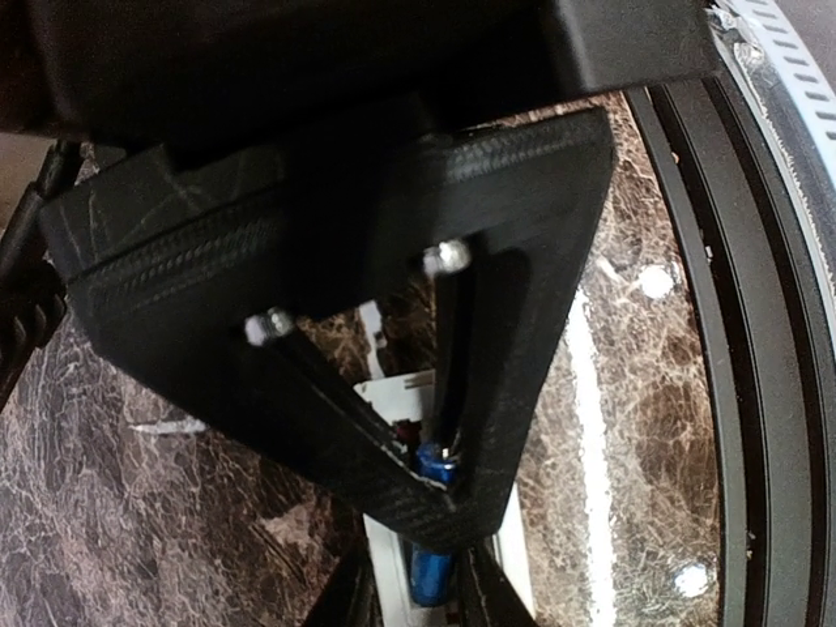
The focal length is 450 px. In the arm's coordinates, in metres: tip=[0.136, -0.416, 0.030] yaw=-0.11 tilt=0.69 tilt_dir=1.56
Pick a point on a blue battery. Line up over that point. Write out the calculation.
Blue battery: at (431, 568)
Spot straight below the gripper: (418, 552)
Offset right in the image ~ 0.003 m
Offset up in the image ~ -0.003 m
Image right, in the arm's axes = (cos(yaw), sin(yaw)) = (cos(-0.11), sin(-0.11)) = (0.994, -0.110)
Image up, in the arm's axes = (-sin(yaw), cos(yaw)) = (0.110, 0.994)
Move = offset right * image right + offset up * image up = 0.003 * (0.994, -0.110) + (-0.003) * (0.110, 0.994) = (0.003, -0.003) m
Target = tip + move = (0.136, -0.416) + (0.003, -0.003) = (0.139, -0.419) m
Distance to move = sqrt(0.003**2 + (-0.003)**2) = 0.004 m
Lined up before the move (within 0.02 m)? 0.004 < 0.02, so yes
